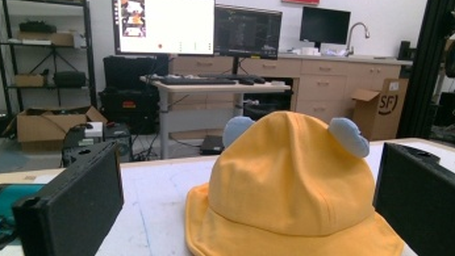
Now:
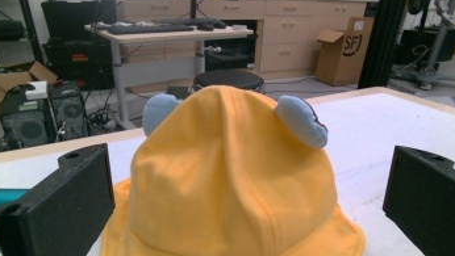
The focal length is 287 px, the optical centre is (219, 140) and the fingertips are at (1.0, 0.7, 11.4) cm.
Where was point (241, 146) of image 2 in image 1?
[303, 152]
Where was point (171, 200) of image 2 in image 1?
[250, 187]
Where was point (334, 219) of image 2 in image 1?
[376, 221]
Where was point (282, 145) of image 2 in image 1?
[332, 155]
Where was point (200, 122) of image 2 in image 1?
[271, 136]
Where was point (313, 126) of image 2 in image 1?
[358, 138]
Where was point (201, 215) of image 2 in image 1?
[274, 198]
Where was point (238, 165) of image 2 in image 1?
[302, 164]
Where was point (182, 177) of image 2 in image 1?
[258, 172]
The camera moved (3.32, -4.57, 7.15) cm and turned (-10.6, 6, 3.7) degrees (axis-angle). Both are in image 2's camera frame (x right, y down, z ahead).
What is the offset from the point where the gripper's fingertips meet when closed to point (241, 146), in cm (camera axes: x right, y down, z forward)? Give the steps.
Match in image 1: (303, 152)
Lens distortion: small
Without the rotation = (303, 152) rotated by (10.6, -6, -3.7) degrees = (271, 95)
Disparity in y = 95 - 146 = -51 px
Pixels from centre = 95 - 140 = -45 px
Depth = (focal length × move down - pixels from centre × move ahead) / disparity = (287 × (-4.57) - (-45) × 7.15) / (-51) = (-1311.59 - (-321.75)) / (-51) = -989.84 / (-51) = 19.4 cm
Right of the camera = (x - centre x) × depth / focal length = (241 - 219) × 19.4 / 287 = 1.5 cm
Down from the camera = (y - centre y) × depth / focal length = (146 - 140) × 19.4 / 287 = 0.4 cm
Offset = (right, down, depth) - fingertips = (1.5, 0.4, 19.4) - (1.0, 0.7, 11.4) = (0.5, -0.3, 8.0) cm
Between the fingers? no
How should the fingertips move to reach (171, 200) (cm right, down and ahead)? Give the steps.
Match in image 1: (250, 187)
Lens distortion: small
Without the rotation = (250, 187) rotated by (10.6, -6, -3.7) degrees = (221, 132)
Disparity in y = 132 - 200 = -68 px
Pixels from centre = 132 - 140 = -8 px
Depth = (focal length × move down - pixels from centre × move ahead) / disparity = (287 × (-4.57) - (-8) × 7.15) / (-68) = (-1311.59 - (-57.2)) / (-68) = -1254.39 / (-68) = 18.4 cm
Right of the camera = (x - centre x) × depth / focal length = (171 - 219) × 18.4 / 287 = -3.1 cm
Down from the camera = (y - centre y) × depth / focal length = (200 - 140) × 18.4 / 287 = 3.8 cm
Offset = (right, down, depth) - fingertips = (-3.1, 3.8, 18.4) - (1.0, 0.7, 11.4) = (-4.1, 3.1, 7.0) cm
Between the fingers? no
